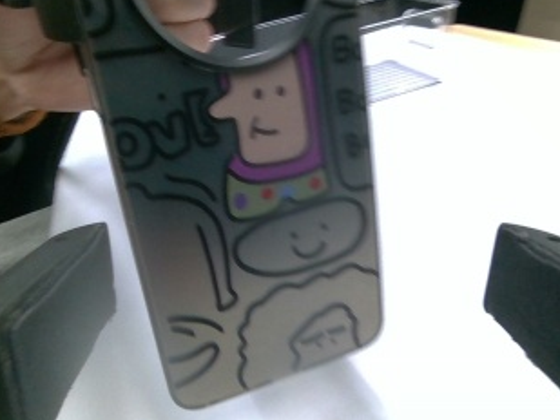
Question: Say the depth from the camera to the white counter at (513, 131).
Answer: 307 mm

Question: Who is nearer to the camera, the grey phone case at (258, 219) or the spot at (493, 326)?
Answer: the grey phone case at (258, 219)

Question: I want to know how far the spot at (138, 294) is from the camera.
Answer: 220 mm

